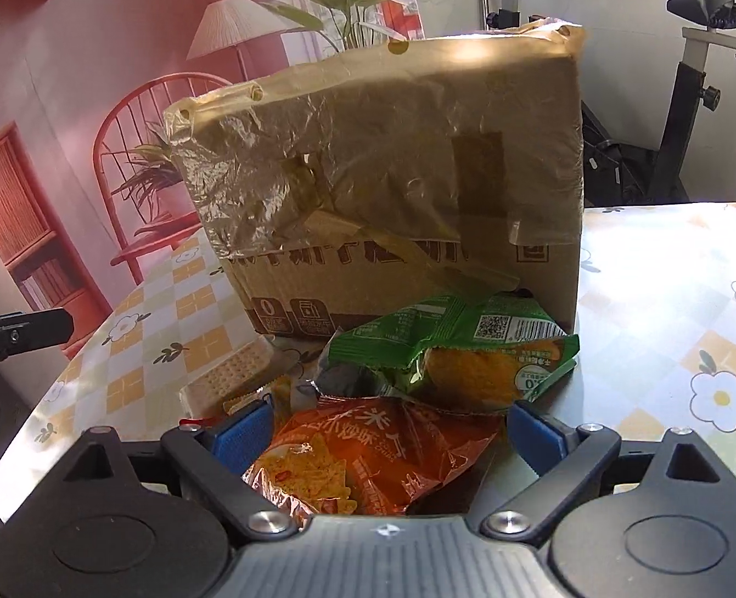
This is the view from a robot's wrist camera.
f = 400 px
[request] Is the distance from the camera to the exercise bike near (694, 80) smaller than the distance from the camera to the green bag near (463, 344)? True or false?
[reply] False
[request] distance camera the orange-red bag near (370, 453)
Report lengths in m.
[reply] 0.181 m
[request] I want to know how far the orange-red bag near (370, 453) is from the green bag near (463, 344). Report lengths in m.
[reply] 0.070 m
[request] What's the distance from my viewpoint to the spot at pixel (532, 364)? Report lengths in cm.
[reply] 18.3 cm
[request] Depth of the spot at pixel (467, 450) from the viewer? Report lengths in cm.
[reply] 19.4 cm
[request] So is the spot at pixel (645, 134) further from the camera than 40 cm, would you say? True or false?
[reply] True
